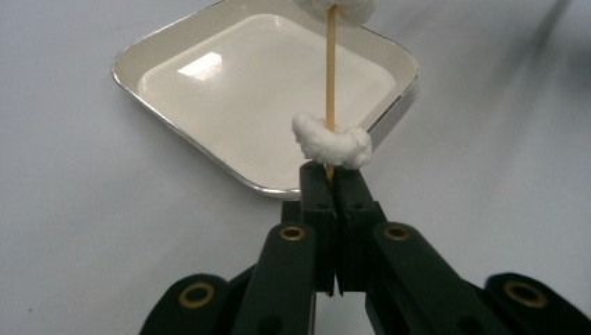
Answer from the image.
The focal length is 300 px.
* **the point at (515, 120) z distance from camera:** 0.20 metres
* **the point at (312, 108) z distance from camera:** 0.19 metres
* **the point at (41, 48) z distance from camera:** 0.21 metres
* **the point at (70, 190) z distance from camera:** 0.15 metres
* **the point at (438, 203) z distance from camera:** 0.16 metres
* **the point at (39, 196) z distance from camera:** 0.14 metres
